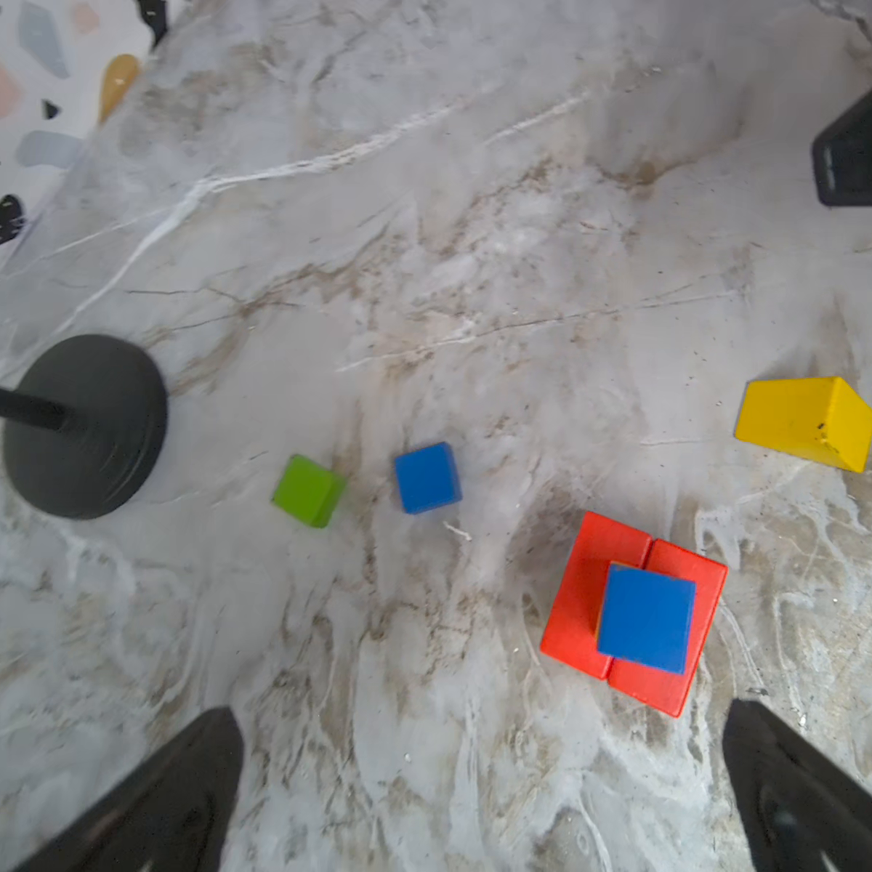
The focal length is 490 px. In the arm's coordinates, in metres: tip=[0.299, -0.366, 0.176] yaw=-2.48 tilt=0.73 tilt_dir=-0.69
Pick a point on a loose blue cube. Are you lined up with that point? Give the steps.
Loose blue cube: pixel (428, 478)
Spot straight below the gripper: (544, 647)
Gap right in the image ~ -0.057 m
Gap up in the image ~ 0.080 m
Image right, in the arm's axes = (cos(yaw), sin(yaw)) = (cos(-2.48), sin(-2.48)) = (-0.789, -0.614)
Image up, in the arm's axes = (-sin(yaw), cos(yaw)) = (0.614, -0.789)
Move = gap right * image right + gap up * image up = -0.057 * (-0.789, -0.614) + 0.080 * (0.614, -0.789) = (0.094, -0.028) m
Target = tip + move = (0.299, -0.366) + (0.094, -0.028) = (0.393, -0.394) m
Length of the move = sqrt(0.094**2 + (-0.028)**2) = 0.098 m
Lined up (within 0.02 m)? 0.098 >= 0.02, so no
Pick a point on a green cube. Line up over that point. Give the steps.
Green cube: pixel (308, 491)
Spot straight below the gripper: (544, 647)
Gap right in the image ~ -0.126 m
Gap up in the image ~ 0.077 m
Image right, in the arm's axes = (cos(yaw), sin(yaw)) = (cos(-2.48), sin(-2.48)) = (-0.789, -0.614)
Image up, in the arm's axes = (-sin(yaw), cos(yaw)) = (0.614, -0.789)
Move = gap right * image right + gap up * image up = -0.126 * (-0.789, -0.614) + 0.077 * (0.614, -0.789) = (0.147, 0.017) m
Target = tip + move = (0.299, -0.366) + (0.147, 0.017) = (0.446, -0.349) m
Length of the move = sqrt(0.147**2 + 0.017**2) = 0.148 m
Lined up to begin with (within 0.02 m)? 0.148 >= 0.02, so no
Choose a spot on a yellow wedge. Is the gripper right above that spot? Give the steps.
Yellow wedge: pixel (801, 422)
Spot straight below the gripper: (544, 647)
Gap right in the image ~ 0.121 m
Gap up in the image ~ 0.093 m
Image right, in the arm's axes = (cos(yaw), sin(yaw)) = (cos(-2.48), sin(-2.48)) = (-0.789, -0.614)
Image up, in the arm's axes = (-sin(yaw), cos(yaw)) = (0.614, -0.789)
Move = gap right * image right + gap up * image up = 0.121 * (-0.789, -0.614) + 0.093 * (0.614, -0.789) = (-0.038, -0.148) m
Target = tip + move = (0.299, -0.366) + (-0.038, -0.148) = (0.261, -0.514) m
Length of the move = sqrt((-0.038)**2 + (-0.148)**2) = 0.153 m
Lined up (within 0.02 m)? 0.153 >= 0.02, so no
